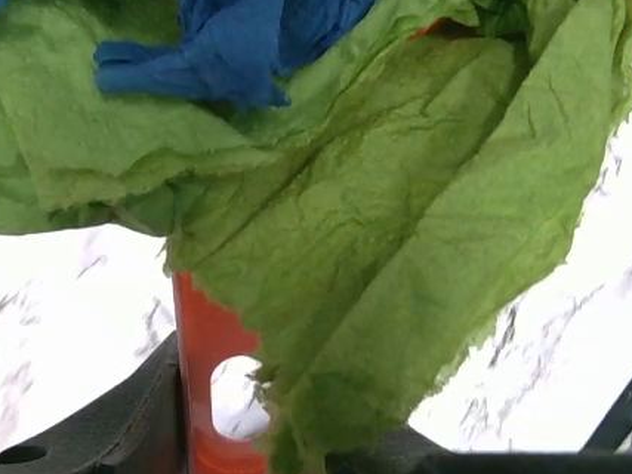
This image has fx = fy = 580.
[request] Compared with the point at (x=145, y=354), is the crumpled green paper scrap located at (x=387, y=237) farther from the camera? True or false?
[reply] false
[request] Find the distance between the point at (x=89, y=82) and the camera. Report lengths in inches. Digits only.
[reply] 3
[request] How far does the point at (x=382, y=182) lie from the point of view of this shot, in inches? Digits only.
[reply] 4
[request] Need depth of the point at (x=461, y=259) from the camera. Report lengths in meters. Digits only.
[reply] 0.08
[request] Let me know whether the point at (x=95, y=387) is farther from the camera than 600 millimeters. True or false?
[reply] false
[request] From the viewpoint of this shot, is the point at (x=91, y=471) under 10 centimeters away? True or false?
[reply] true
